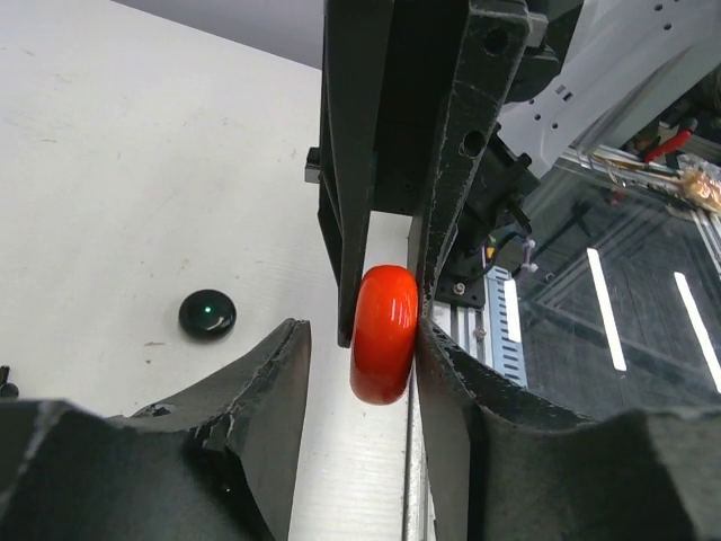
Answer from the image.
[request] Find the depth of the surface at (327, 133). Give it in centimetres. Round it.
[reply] around 18 cm
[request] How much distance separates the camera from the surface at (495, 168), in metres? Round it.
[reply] around 0.43 m
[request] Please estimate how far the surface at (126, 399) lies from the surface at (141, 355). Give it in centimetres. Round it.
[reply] around 4 cm
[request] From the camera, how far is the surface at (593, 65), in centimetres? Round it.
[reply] around 39 cm
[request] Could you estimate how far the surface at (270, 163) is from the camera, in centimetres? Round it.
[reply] around 54 cm
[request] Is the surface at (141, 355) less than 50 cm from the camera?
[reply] yes
